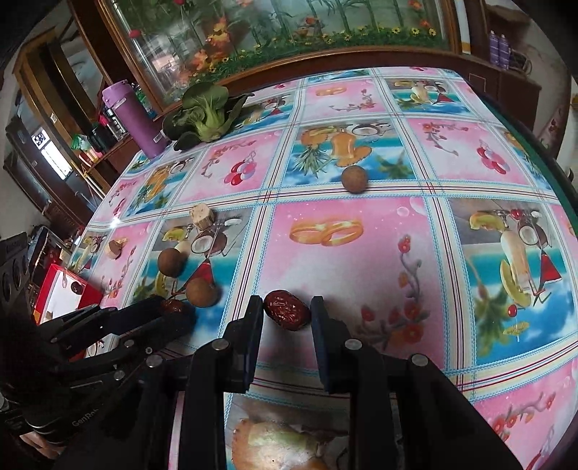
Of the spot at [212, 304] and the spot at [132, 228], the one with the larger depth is the spot at [132, 228].
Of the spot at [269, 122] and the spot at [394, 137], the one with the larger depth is the spot at [269, 122].
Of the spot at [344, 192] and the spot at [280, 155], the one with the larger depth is the spot at [280, 155].
